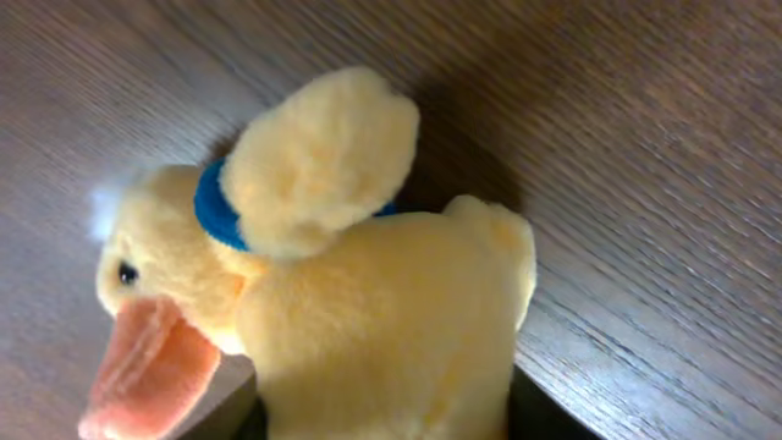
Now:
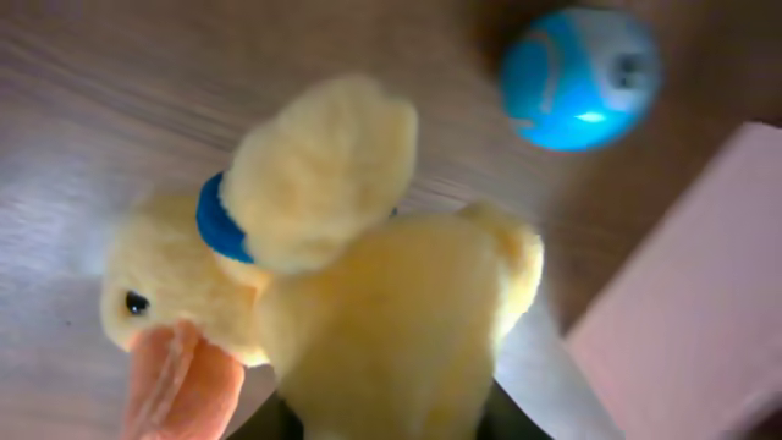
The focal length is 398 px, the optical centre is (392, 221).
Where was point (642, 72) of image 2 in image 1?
out of view
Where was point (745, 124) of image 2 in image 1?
out of view
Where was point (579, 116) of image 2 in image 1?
out of view
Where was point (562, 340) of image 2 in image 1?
out of view
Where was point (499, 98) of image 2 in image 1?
out of view
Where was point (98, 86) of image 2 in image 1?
[264, 74]
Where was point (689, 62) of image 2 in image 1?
out of view
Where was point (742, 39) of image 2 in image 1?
out of view
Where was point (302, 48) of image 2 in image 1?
[647, 89]
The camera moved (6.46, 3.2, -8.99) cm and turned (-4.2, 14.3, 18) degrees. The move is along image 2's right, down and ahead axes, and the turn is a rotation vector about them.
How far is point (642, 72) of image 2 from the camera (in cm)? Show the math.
In image 1: out of view, so can't triangulate
Estimated depth ~ 15.0 cm
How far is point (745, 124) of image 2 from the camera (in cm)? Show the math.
In image 1: out of view, so can't triangulate
Estimated depth ~ 22.7 cm
